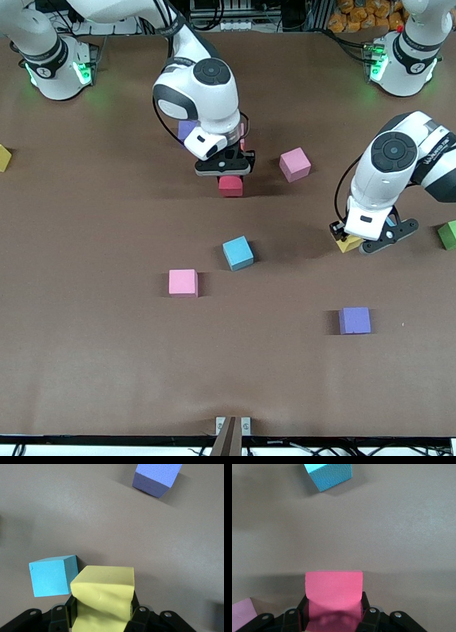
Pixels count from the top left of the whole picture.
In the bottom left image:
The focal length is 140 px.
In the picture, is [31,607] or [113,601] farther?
[31,607]

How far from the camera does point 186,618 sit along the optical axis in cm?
27.5

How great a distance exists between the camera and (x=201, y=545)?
10.32 inches

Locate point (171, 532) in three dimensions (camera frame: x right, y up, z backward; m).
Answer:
(0.114, 0.033, -0.264)

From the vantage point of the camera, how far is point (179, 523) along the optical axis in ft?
0.86

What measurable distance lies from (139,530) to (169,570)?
0.10m

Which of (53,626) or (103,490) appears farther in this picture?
(103,490)

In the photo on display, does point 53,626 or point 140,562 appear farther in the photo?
point 140,562

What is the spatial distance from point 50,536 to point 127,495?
17.7cm

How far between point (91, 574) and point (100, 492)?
0.18 meters

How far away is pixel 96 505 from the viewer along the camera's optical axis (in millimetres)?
269

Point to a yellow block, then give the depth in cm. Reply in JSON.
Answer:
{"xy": [105, 593], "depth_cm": 13.0}

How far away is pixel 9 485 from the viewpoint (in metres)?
0.28

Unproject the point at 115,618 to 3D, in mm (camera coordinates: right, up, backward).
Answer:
(3, -68, -133)

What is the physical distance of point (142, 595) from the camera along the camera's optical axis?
0.28 metres

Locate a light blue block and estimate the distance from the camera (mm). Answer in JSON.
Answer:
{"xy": [52, 575], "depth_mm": 224}

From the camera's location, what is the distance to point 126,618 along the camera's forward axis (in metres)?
0.13

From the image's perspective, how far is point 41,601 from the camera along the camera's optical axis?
0.29 meters

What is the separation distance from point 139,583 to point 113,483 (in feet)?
0.67
